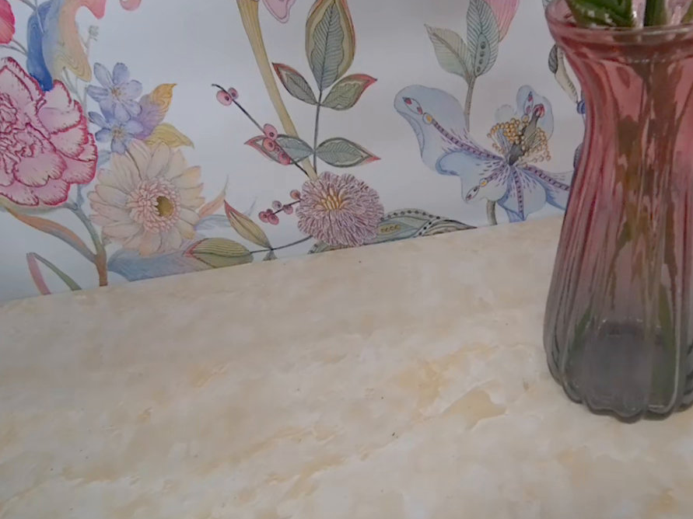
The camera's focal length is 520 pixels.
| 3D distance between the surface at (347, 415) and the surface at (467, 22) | 31.5 cm |
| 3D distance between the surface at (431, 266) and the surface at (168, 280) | 28.4 cm |
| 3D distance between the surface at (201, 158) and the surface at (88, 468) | 27.9 cm |
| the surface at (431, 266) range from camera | 48.0 cm |
